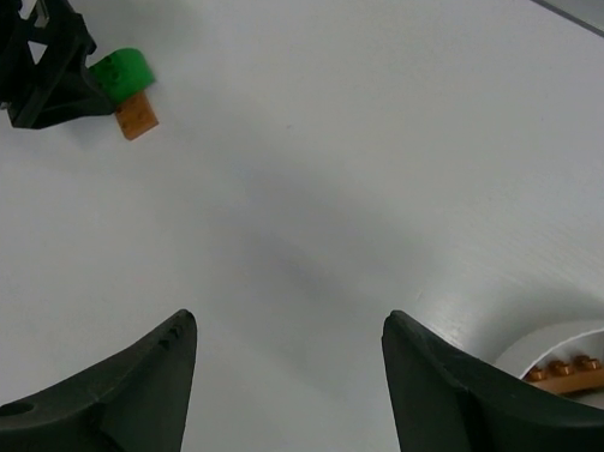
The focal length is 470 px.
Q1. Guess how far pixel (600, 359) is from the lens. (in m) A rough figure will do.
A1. 0.28 m

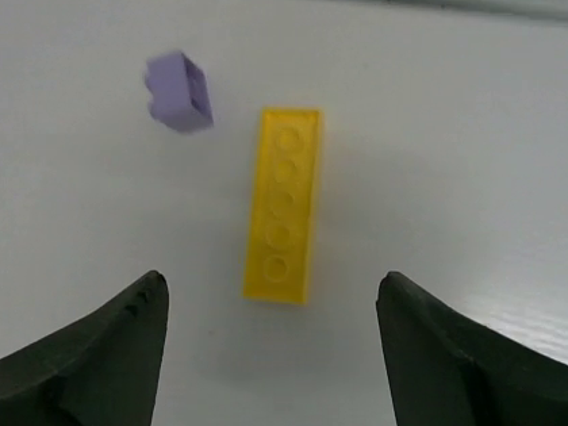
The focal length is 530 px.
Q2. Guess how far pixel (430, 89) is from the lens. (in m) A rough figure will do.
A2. 0.26 m

